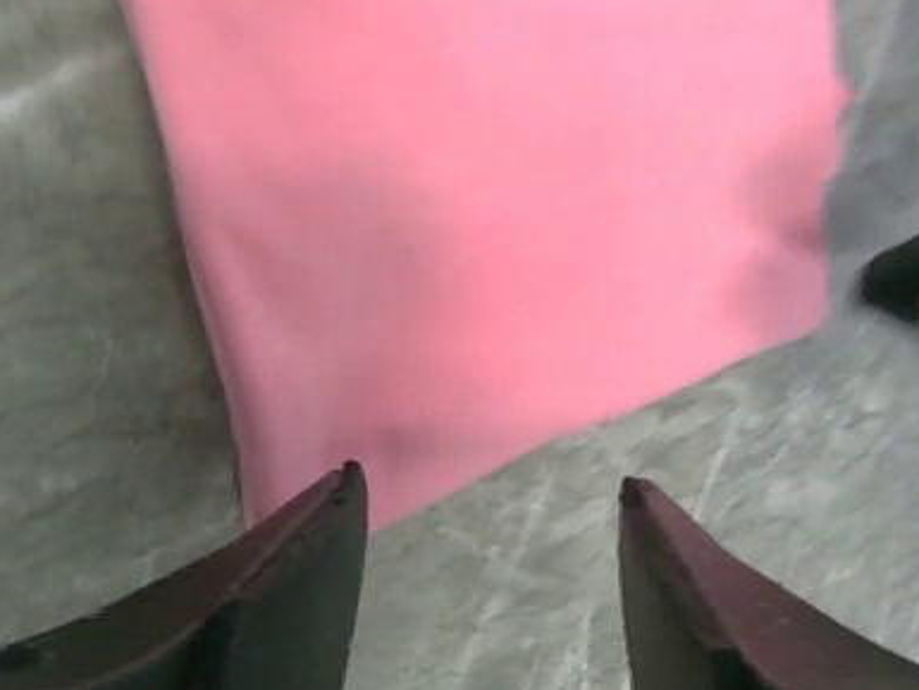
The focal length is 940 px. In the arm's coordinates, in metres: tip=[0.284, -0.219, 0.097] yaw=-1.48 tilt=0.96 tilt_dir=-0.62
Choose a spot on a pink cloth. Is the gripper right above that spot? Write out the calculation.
Pink cloth: at (490, 65)
Where the gripper would land: (279, 413)
Gap right in the image ≈ 0.053 m
Gap up in the image ≈ 0.075 m
Image right, in the arm's axes = (cos(yaw), sin(yaw)) = (cos(-1.48), sin(-1.48)) = (0.091, -0.996)
Image up, in the arm's axes = (-sin(yaw), cos(yaw)) = (0.996, 0.091)
Move = gap right × image right + gap up × image up = 0.053 × (0.091, -0.996) + 0.075 × (0.996, 0.091) = (0.080, -0.046) m
New position = tip + move = (0.284, -0.219) + (0.080, -0.046) = (0.364, -0.265) m
Length of the move = √(0.080² + (-0.046)²) = 0.092 m
Lined up (within 0.02 m)? 0.092 ≥ 0.02, so no
